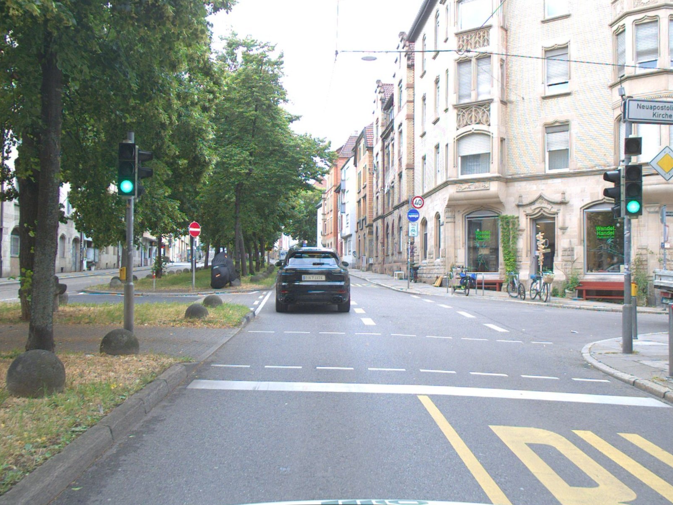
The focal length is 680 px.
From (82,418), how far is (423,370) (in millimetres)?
4958

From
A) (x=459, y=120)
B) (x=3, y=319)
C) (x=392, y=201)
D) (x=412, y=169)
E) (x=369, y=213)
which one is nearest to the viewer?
(x=3, y=319)

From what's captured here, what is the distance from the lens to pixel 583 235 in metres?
29.5

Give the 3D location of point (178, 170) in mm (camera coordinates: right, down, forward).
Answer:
(-3346, -1656, 14366)

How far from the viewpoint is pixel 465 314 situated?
18.5 metres

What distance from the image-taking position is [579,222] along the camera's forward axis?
2916 cm

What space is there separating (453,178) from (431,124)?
5.74 meters

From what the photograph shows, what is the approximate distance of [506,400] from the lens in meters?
7.44

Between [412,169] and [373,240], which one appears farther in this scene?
[373,240]

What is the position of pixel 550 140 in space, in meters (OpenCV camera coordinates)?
(9.70, -4.83, 30.66)

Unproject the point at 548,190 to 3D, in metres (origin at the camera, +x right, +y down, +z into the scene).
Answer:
(9.54, -2.65, 30.49)

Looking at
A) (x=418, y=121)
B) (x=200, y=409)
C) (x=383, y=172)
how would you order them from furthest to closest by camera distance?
1. (x=383, y=172)
2. (x=418, y=121)
3. (x=200, y=409)

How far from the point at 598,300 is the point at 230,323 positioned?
19.6 meters

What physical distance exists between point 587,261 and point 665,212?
369cm

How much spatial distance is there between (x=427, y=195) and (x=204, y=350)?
28885 mm

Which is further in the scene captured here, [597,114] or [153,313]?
[597,114]

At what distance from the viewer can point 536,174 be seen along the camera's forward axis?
30747 mm

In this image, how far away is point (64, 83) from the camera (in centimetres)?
837

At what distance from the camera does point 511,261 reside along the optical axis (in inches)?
1233

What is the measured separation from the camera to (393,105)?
178 ft

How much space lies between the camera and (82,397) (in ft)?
19.4

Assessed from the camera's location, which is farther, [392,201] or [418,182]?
[392,201]

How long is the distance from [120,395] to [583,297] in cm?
2558
